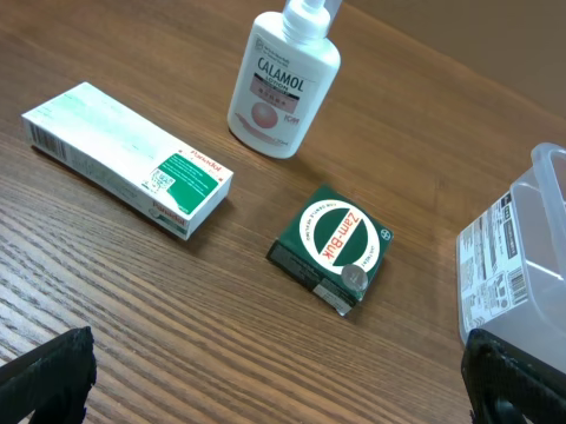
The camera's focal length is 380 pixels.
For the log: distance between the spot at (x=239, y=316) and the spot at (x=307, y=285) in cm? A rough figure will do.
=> Approximately 5 cm
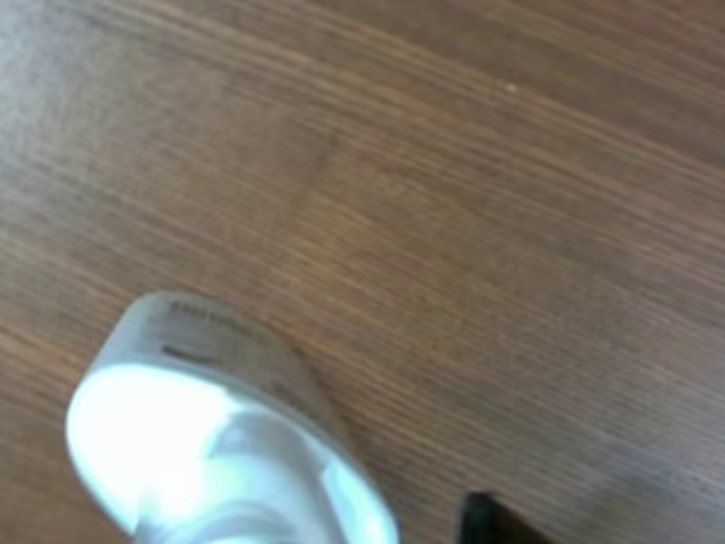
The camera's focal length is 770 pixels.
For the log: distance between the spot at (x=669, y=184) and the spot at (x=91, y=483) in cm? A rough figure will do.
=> Approximately 19 cm
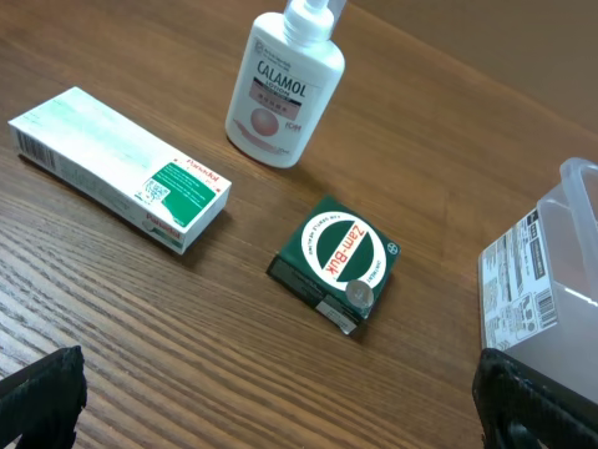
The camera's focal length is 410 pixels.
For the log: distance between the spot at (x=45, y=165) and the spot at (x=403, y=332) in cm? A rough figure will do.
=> Approximately 24 cm
